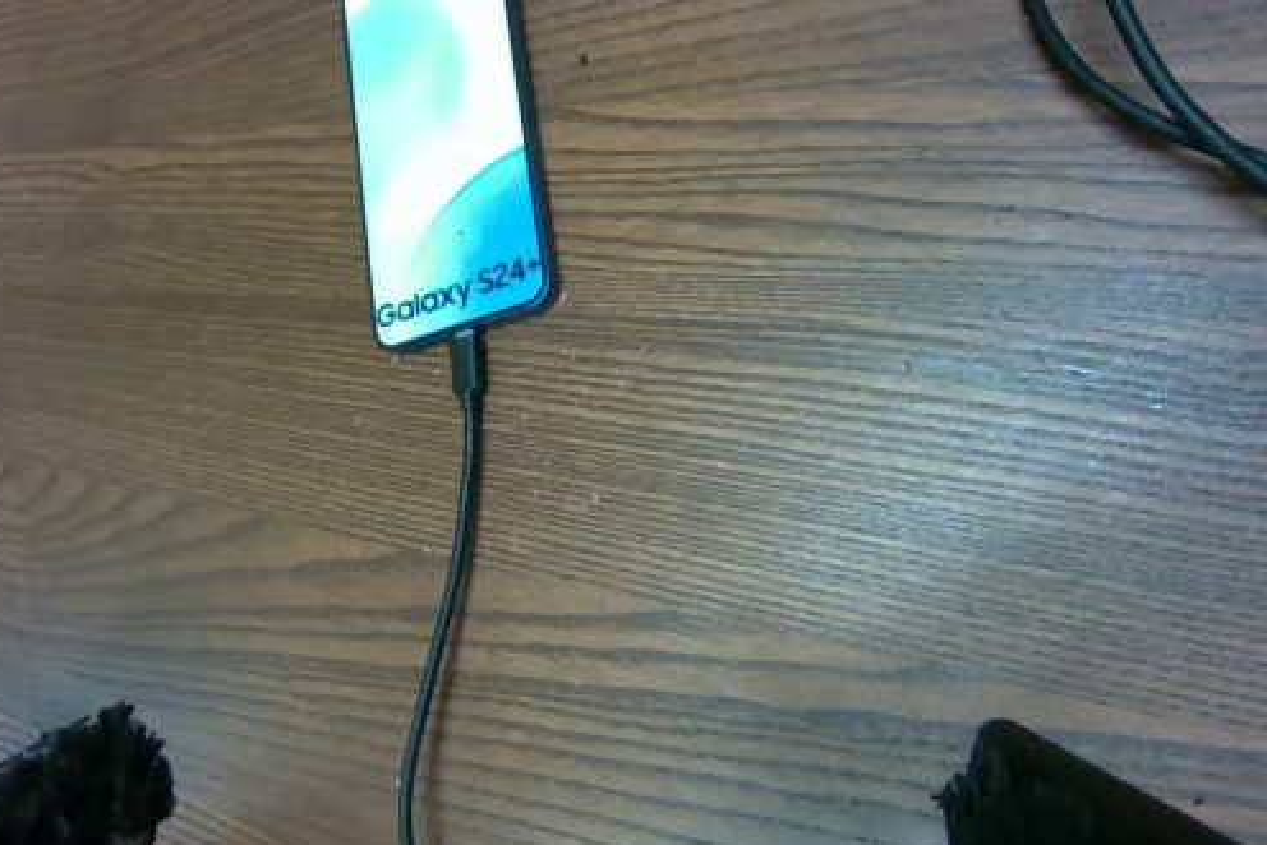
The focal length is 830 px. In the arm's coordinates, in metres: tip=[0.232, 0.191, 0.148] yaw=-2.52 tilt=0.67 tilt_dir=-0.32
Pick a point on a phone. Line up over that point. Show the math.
Phone: pixel (453, 187)
Spot straight below the gripper: (807, 628)
Error right in the image ≈ -0.119 m
Error up in the image ≈ 0.152 m
Image right, in the arm's axes = (cos(yaw), sin(yaw)) = (cos(-2.52), sin(-2.52)) = (-0.813, -0.582)
Image up, in the arm's axes = (-sin(yaw), cos(yaw)) = (0.582, -0.813)
Move = error right × image right + error up × image up = -0.119 × (-0.813, -0.582) + 0.152 × (0.582, -0.813) = (0.185, -0.054) m
Goal = tip + move = (0.232, 0.191) + (0.185, -0.054) = (0.417, 0.137) m
Length of the move = √(0.185² + (-0.054)²) = 0.193 m
Lined up before the move (within 0.02 m)? 0.193 ≥ 0.02, so no
